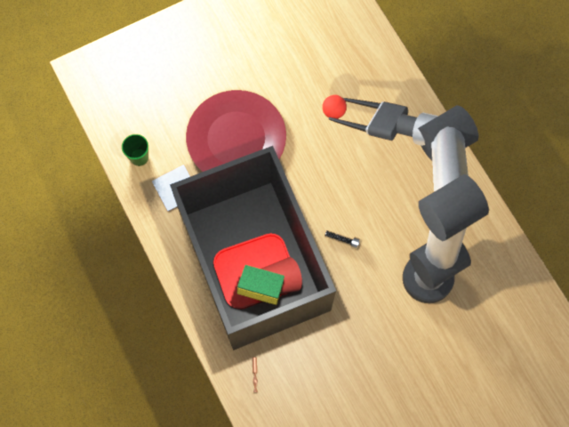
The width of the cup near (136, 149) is 0.08 m.
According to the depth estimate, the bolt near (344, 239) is 2.27 m from the camera.
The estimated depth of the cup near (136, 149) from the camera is 2.36 m.
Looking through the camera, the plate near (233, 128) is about 2.38 m away.
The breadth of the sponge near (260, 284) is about 0.09 m.
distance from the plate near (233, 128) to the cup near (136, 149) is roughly 0.26 m
